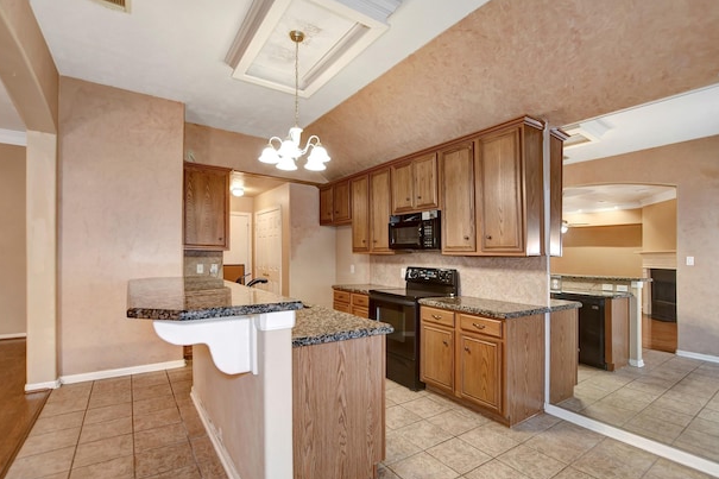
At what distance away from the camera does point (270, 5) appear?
225 cm

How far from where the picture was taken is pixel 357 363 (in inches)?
71.5

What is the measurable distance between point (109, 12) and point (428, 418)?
12.6ft

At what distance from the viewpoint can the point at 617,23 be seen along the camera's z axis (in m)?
2.02

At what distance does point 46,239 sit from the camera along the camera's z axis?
10.8 ft

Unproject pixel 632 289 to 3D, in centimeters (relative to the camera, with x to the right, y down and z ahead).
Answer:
(249, 46, 308)

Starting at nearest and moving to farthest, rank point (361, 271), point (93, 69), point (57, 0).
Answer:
point (57, 0)
point (93, 69)
point (361, 271)

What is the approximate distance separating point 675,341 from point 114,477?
480cm

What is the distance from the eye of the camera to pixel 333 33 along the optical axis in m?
2.63

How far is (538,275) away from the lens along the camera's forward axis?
291 centimetres

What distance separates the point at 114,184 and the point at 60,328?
4.90 feet

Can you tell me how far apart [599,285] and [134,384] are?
4563mm

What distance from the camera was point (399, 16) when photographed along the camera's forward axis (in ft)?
7.87

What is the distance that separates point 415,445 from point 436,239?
6.15 ft

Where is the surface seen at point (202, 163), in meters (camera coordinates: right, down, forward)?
(-2.04, -0.99, 4.56)

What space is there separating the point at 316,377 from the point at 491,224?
2.03 m

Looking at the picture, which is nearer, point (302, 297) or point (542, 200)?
point (542, 200)

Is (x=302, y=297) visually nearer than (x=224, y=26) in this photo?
No

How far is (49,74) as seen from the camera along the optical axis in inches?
119

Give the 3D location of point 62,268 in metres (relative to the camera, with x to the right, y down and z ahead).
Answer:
(-2.88, 0.28, 3.41)

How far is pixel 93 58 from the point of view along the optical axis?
3.13 metres

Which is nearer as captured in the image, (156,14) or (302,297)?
(156,14)

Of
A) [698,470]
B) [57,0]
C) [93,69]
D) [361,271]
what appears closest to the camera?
[698,470]
